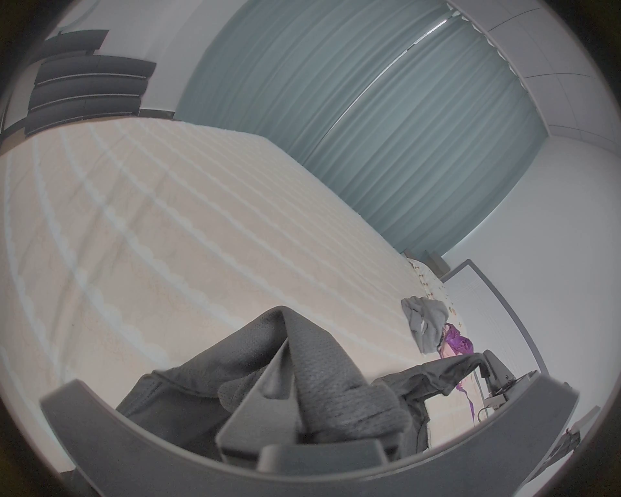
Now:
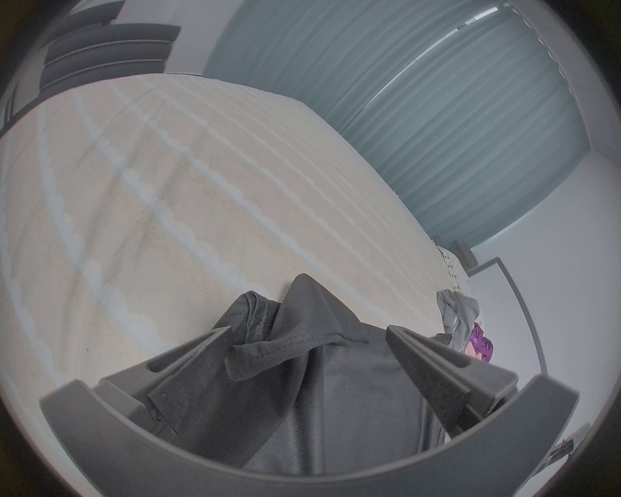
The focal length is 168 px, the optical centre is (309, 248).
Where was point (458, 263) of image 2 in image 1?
[429, 271]
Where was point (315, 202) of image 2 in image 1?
[259, 227]
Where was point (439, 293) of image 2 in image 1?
[403, 301]
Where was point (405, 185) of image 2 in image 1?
[369, 205]
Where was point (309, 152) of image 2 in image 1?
[261, 184]
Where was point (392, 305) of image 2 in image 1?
[338, 312]
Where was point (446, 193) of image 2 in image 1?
[409, 207]
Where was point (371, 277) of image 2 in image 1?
[313, 287]
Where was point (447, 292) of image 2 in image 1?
[413, 299]
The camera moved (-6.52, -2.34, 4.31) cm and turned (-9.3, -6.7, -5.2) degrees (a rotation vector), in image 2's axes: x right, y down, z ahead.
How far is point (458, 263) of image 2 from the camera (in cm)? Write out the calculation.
Same point in image 1: (429, 271)
Lens distortion: too large to triangulate
Estimated depth ≈ 100.7 cm
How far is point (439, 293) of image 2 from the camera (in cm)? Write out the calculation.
Same point in image 1: (403, 301)
Lens distortion: too large to triangulate
Estimated depth ≈ 49.7 cm
